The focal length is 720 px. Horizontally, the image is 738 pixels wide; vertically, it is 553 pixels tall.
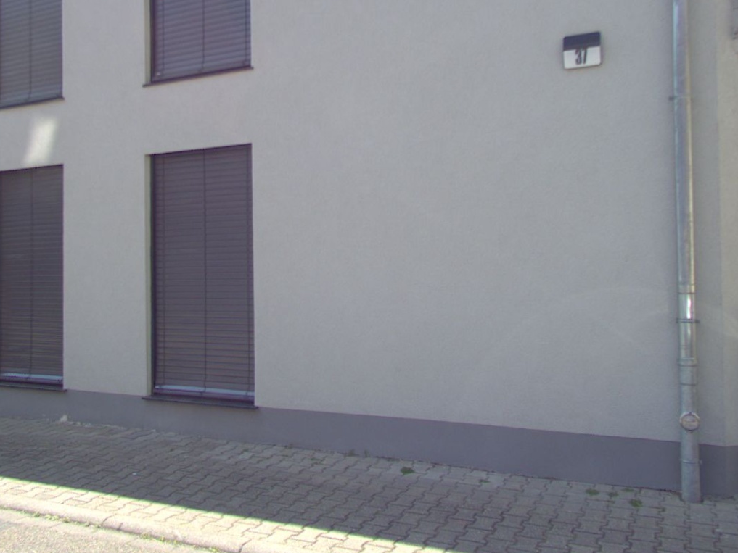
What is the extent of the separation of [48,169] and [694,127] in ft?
19.3

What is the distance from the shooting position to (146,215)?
6606 millimetres

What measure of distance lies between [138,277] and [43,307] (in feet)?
4.40

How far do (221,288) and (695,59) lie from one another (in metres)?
4.03

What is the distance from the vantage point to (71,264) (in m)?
6.92

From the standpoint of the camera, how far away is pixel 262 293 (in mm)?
6107

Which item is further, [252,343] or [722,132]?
[252,343]

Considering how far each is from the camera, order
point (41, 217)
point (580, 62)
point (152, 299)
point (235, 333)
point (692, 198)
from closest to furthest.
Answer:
point (692, 198), point (580, 62), point (235, 333), point (152, 299), point (41, 217)

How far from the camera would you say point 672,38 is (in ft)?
16.1

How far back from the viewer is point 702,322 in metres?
4.82

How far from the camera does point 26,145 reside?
23.4ft

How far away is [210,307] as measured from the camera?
21.1 ft

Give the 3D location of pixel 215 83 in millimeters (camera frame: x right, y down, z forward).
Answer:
(-1371, -1668, 6254)

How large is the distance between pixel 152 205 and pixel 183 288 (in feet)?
2.72

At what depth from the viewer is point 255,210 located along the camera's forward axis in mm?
6118

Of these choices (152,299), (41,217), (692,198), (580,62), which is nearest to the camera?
(692,198)

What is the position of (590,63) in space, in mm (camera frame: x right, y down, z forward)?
(1493, -1423, 5054)

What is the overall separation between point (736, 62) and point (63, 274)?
594 cm

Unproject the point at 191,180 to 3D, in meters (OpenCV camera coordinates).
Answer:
(-1.65, -0.87, 6.52)

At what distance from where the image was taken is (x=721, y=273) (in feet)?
15.9

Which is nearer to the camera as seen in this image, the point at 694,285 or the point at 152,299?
the point at 694,285

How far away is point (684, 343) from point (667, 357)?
14 cm

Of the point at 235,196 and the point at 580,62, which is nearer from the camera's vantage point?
the point at 580,62
